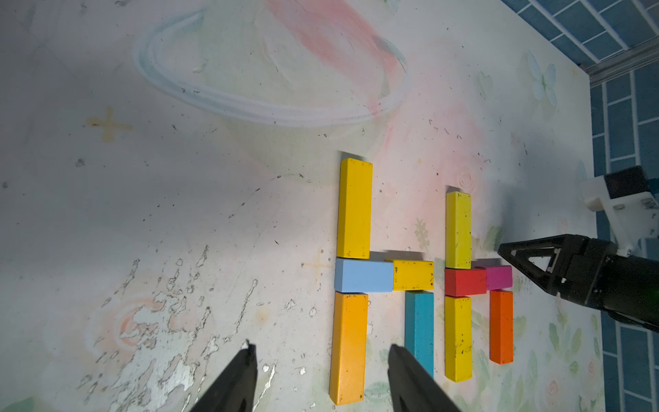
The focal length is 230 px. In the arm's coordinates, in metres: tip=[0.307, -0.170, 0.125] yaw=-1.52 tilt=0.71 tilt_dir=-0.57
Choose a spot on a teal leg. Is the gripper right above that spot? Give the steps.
Teal leg: at (419, 328)
Where the gripper would land: (264, 293)
Offset right in the image ≈ 0.162 m
Offset up in the image ≈ -0.047 m
Image right, in the arm's axes = (cos(yaw), sin(yaw)) = (cos(-1.52), sin(-1.52)) = (0.051, -0.999)
Image up, in the arm's axes = (-sin(yaw), cos(yaw)) = (0.999, 0.051)
Move = offset right × image right + offset up × image up = 0.162 × (0.051, -0.999) + (-0.047) × (0.999, 0.051) = (-0.039, -0.164) m
New position = tip + move = (0.307, -0.170) + (-0.039, -0.164) = (0.268, -0.334) m
Length of the move = √((-0.039)² + (-0.164)²) = 0.169 m
Lined up (within 0.02 m)? 0.169 ≥ 0.02, so no
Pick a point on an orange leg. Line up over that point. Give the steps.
Orange leg: at (501, 326)
Where the gripper would land: (264, 293)
Offset right in the image ≈ 0.310 m
Offset up in the image ≈ -0.068 m
Image right, in the arm's axes = (cos(yaw), sin(yaw)) = (cos(-1.52), sin(-1.52)) = (0.051, -0.999)
Image up, in the arm's axes = (-sin(yaw), cos(yaw)) = (0.999, 0.051)
Move = offset right × image right + offset up × image up = 0.310 × (0.051, -0.999) + (-0.068) × (0.999, 0.051) = (-0.052, -0.313) m
New position = tip + move = (0.307, -0.170) + (-0.052, -0.313) = (0.255, -0.483) m
Length of the move = √((-0.052)² + (-0.313)²) = 0.317 m
Lined up already (within 0.02 m)? 0.317 ≥ 0.02, so no
